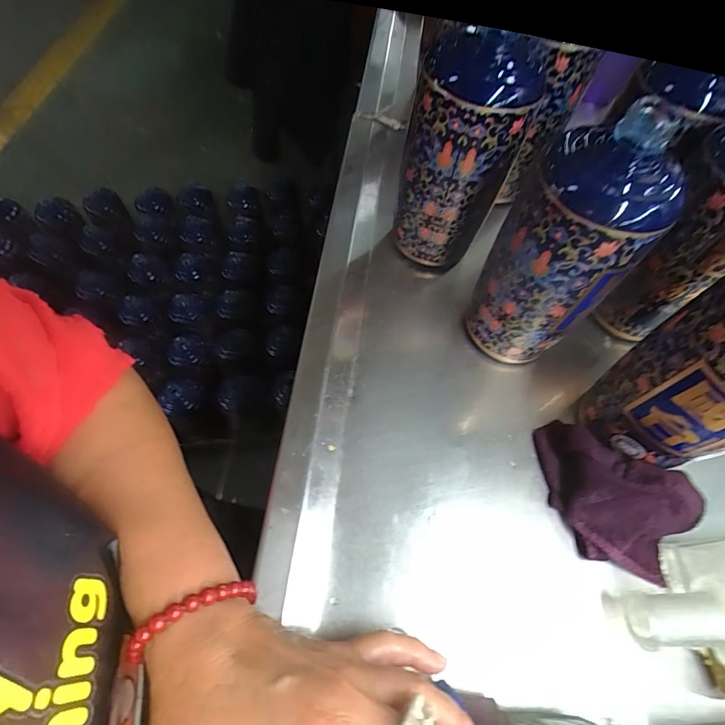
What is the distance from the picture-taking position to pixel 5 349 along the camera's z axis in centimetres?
20.3

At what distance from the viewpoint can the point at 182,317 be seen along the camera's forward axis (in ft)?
2.878

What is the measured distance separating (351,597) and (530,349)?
217 millimetres

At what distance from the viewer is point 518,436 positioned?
1.096 feet

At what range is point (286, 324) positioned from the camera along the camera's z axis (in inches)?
33.81

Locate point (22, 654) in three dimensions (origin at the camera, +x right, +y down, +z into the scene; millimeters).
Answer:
(-126, 108, 159)

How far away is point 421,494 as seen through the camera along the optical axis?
0.303m

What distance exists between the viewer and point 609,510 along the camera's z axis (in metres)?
0.287

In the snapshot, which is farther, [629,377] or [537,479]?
[537,479]

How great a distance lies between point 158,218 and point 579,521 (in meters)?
1.051

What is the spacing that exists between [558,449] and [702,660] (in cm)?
14.9

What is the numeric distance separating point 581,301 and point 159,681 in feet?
0.985

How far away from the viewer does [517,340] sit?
0.324 m

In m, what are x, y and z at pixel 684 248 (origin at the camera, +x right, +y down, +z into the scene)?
(0.221, -0.078, 0.297)

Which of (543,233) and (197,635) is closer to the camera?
(197,635)

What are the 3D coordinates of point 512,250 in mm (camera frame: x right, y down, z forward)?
(96, -72, 276)

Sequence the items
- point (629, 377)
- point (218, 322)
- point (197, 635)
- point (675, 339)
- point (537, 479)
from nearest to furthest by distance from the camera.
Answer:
point (197, 635) → point (675, 339) → point (629, 377) → point (537, 479) → point (218, 322)

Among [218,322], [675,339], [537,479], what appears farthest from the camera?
[218,322]

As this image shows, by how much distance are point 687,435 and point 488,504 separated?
0.419ft

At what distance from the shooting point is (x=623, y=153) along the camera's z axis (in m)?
0.231

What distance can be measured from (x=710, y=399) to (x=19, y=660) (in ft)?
1.085

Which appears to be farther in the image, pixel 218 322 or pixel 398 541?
pixel 218 322

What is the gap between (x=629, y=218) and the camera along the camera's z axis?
0.781 feet
